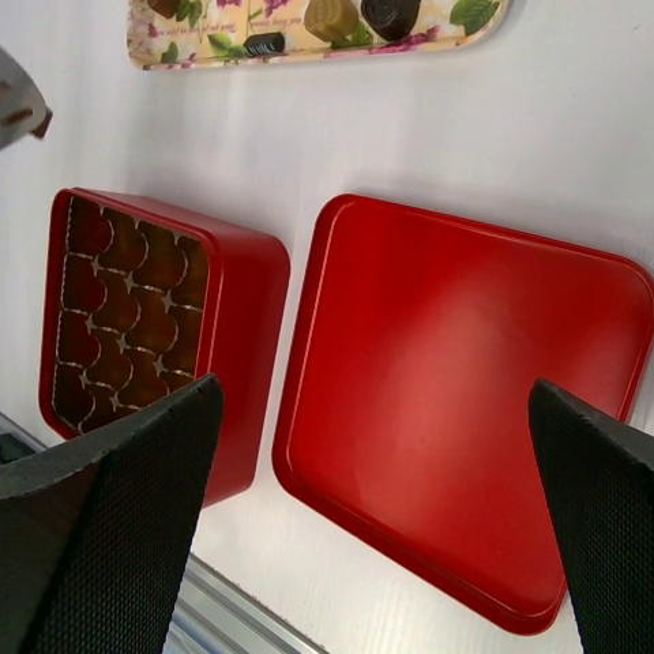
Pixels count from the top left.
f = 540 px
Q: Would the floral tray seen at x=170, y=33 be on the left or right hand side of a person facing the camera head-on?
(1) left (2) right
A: 2
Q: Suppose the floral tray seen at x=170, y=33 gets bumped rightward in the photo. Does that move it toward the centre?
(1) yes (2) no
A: 1
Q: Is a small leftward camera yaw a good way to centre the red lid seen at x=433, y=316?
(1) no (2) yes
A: 1
